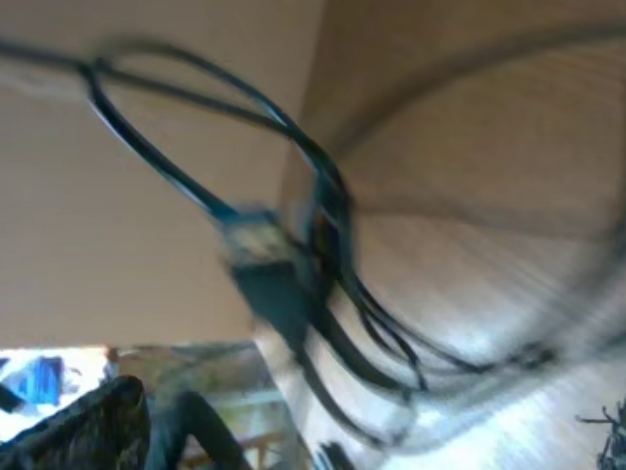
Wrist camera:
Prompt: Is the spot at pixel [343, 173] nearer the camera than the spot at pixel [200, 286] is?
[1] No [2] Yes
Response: [2] Yes

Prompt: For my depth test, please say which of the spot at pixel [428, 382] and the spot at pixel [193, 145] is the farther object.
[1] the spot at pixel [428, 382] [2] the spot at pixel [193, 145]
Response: [2] the spot at pixel [193, 145]

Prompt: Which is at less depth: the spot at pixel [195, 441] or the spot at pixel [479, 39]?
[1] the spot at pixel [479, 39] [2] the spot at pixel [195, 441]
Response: [1] the spot at pixel [479, 39]

